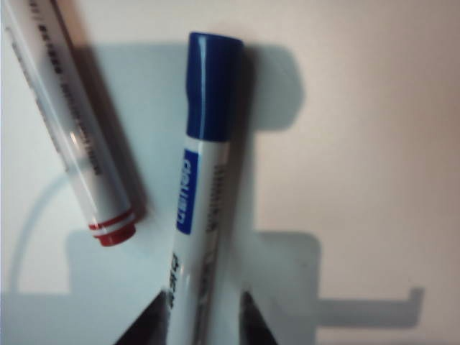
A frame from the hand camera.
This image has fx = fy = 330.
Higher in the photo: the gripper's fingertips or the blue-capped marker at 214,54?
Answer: the blue-capped marker at 214,54
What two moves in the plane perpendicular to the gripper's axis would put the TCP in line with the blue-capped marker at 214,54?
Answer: 0.3 cm right, 6.3 cm up
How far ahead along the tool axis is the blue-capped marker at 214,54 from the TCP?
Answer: 3.7 cm
